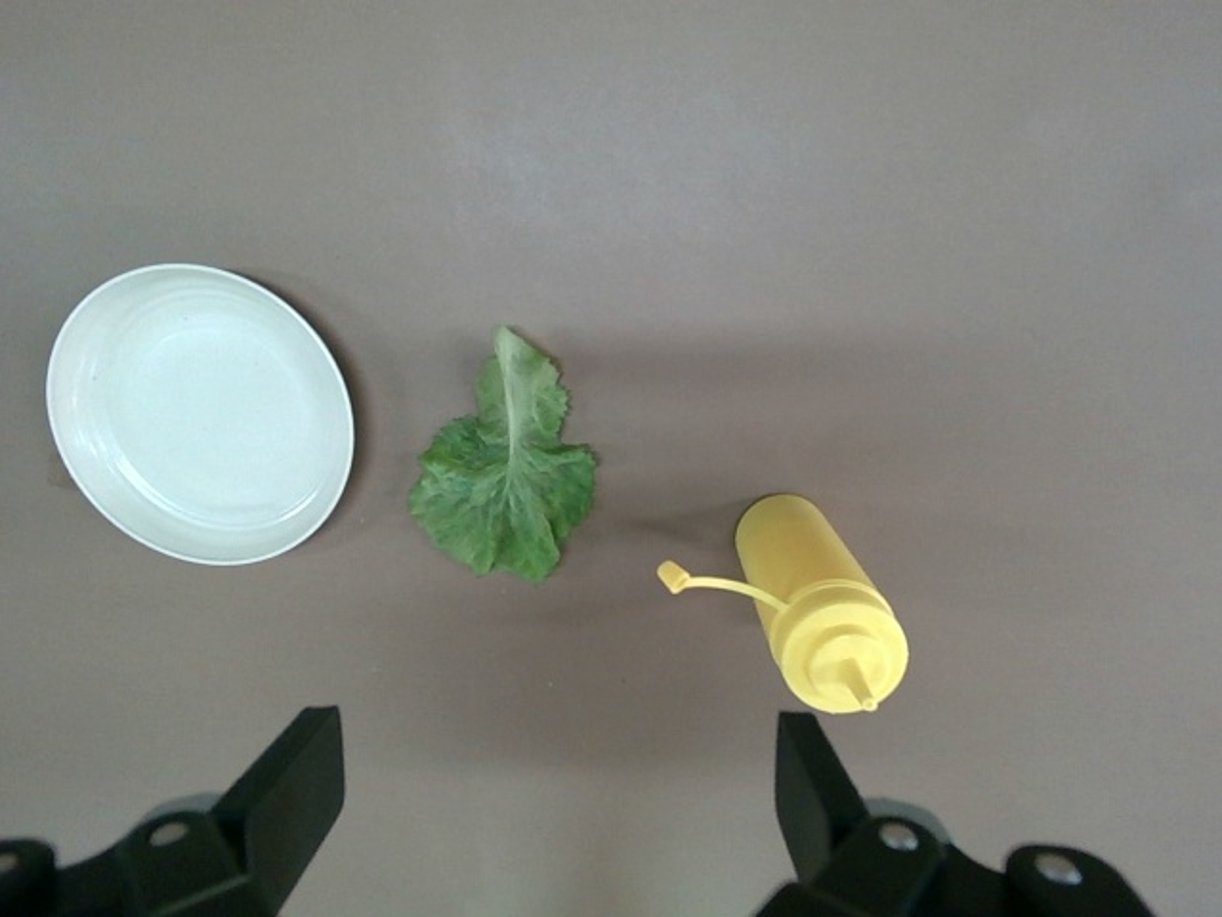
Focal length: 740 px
<question>In this image, is the cream-white plate narrower than 9 centimeters? Answer in JSON.</question>
<answer>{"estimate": false}</answer>
<question>What depth does the camera see the cream-white plate at in cm? Answer in JSON.</question>
<answer>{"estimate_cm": 49.3}</answer>
<question>The yellow bottle seen at 837,644 to the cream-white plate seen at 201,409, how far in cm? Answer in JSON.</question>
<answer>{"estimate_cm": 42.7}</answer>
